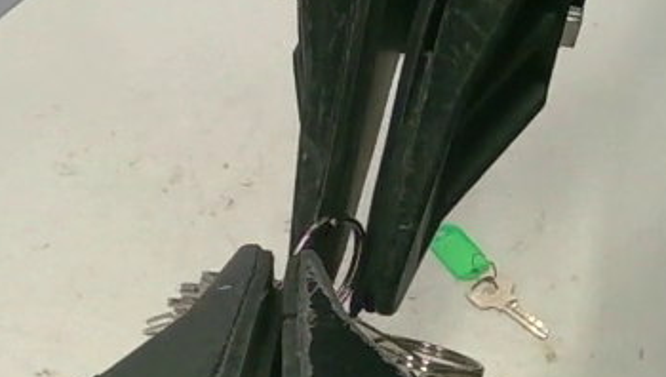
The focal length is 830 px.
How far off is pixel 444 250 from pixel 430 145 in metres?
0.33

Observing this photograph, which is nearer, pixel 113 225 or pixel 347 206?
pixel 347 206

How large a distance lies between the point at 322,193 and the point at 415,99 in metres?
0.03

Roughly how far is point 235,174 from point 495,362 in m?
0.24

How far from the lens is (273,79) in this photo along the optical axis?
0.66 metres

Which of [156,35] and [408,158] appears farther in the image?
[156,35]

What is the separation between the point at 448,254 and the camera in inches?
18.68

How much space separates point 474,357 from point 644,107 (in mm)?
239

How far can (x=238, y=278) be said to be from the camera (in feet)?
0.41

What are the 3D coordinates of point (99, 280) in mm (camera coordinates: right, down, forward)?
(-144, 57, 507)

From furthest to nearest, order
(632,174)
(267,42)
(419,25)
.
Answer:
(267,42) → (632,174) → (419,25)

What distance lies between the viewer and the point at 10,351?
0.47 metres

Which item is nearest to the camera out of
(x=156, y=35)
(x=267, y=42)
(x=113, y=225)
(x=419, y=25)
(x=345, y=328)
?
(x=345, y=328)

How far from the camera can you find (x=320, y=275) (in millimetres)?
126

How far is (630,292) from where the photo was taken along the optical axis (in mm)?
436

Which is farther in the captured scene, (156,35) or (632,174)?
(156,35)

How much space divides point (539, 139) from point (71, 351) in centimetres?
32.1

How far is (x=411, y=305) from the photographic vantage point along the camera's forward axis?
1.482 ft

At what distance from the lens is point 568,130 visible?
21.65 inches

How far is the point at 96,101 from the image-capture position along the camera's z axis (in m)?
0.68

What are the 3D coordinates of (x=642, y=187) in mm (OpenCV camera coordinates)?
(185, -1, 498)

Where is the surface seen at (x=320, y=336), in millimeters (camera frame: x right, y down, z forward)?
(-2, 18, 100)

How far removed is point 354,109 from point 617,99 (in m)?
0.46
